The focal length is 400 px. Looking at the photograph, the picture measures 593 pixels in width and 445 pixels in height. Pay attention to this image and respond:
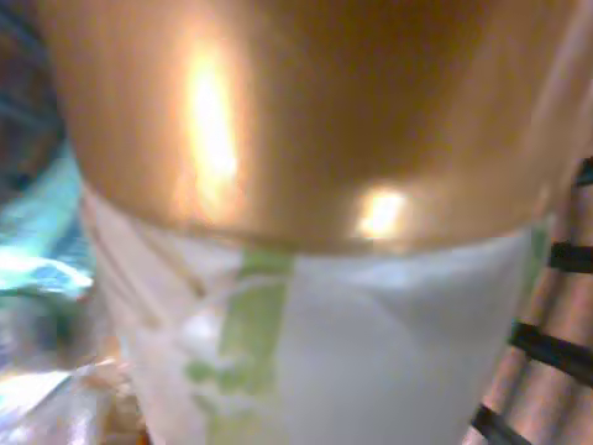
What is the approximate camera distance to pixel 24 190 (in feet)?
0.69

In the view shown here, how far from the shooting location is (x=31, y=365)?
0.715 feet

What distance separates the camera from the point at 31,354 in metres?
0.22

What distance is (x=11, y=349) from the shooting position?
0.21m

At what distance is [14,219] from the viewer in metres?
0.21

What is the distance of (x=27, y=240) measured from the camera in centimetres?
21.2

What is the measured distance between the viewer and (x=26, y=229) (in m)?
0.21

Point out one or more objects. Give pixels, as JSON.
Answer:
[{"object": "glossy gold-and-white packet", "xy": [307, 247]}]
